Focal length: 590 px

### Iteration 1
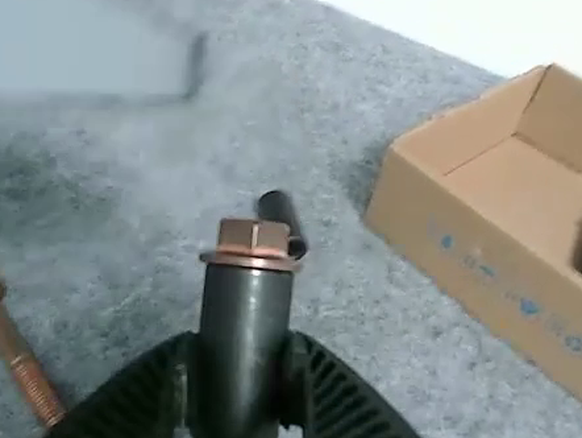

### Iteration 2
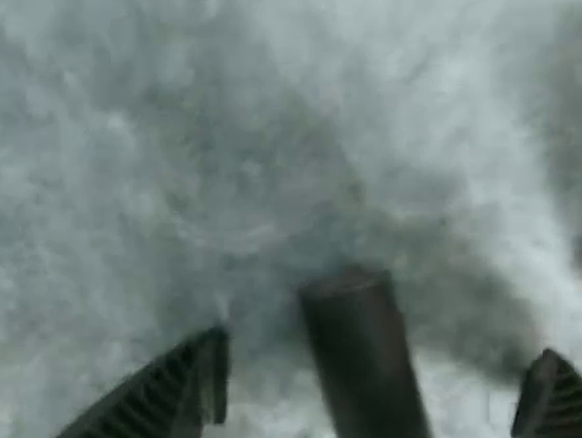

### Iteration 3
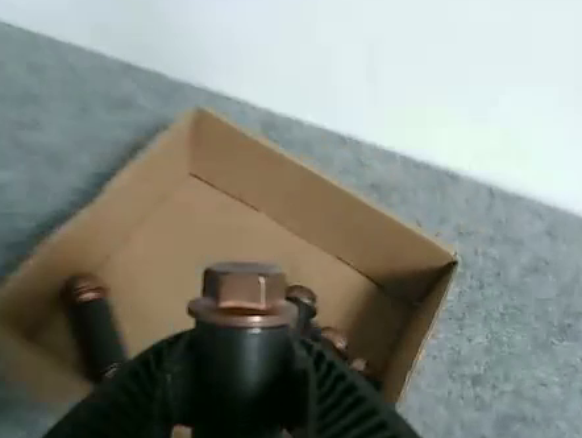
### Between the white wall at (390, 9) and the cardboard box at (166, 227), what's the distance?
about 17.3 centimetres

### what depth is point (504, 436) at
about 30.5 centimetres

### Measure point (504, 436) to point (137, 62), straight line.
about 31.3 centimetres

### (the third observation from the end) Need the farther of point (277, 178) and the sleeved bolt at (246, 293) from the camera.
point (277, 178)

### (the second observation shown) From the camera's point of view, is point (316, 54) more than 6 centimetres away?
yes

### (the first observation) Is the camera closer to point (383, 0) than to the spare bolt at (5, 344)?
no

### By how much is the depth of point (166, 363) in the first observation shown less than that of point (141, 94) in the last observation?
28.1 centimetres

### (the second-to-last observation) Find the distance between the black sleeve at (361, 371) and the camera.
about 10.1 centimetres

